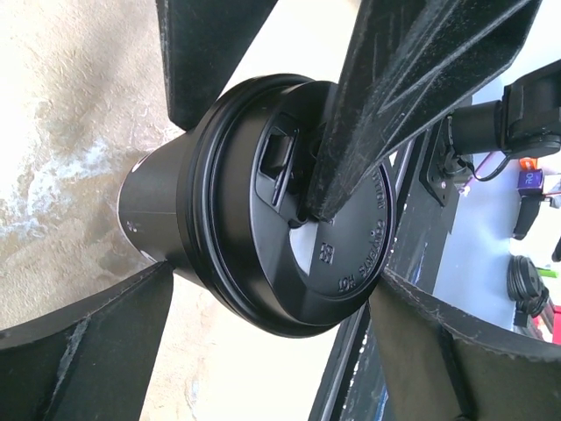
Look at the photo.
The lid @ 263,219 — depth?
a) 93 mm
b) 51 mm
a)
farther from camera: the point at 57,317 or the point at 104,283?
a) the point at 57,317
b) the point at 104,283
b)
Find the depth of the point at 399,25.
a) 182 mm
b) 304 mm
c) 65 mm
d) 109 mm
c)
in the picture how much farther away the point at 200,344 is than the point at 20,239
a) 62 mm
b) 31 mm
a)
what depth is the point at 469,291 at
a) 254 mm
b) 1070 mm
c) 124 mm
d) 521 mm
d)
